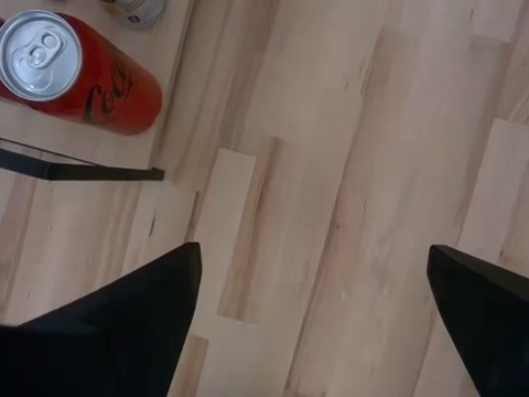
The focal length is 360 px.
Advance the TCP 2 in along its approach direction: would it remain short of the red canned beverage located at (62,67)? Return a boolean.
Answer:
true
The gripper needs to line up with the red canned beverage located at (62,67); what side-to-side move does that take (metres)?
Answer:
left 0.146 m
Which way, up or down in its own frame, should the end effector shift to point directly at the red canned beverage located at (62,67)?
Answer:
up
